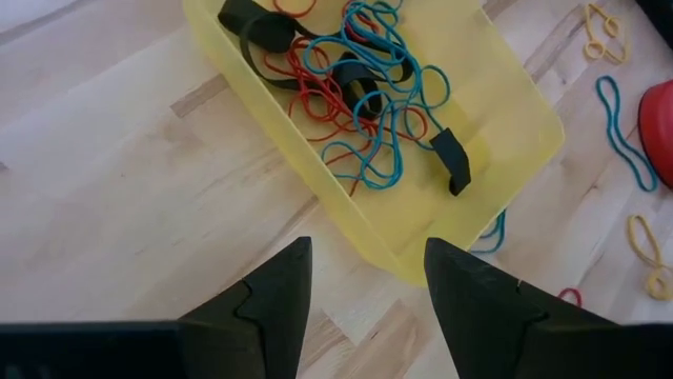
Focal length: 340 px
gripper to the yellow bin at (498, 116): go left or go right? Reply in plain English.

With respect to the fingers, the yellow bin at (498, 116) is located on the right.

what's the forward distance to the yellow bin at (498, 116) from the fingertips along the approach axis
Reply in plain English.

The along-axis distance from the fingertips to the yellow bin at (498, 116) works out to 9.0 inches.

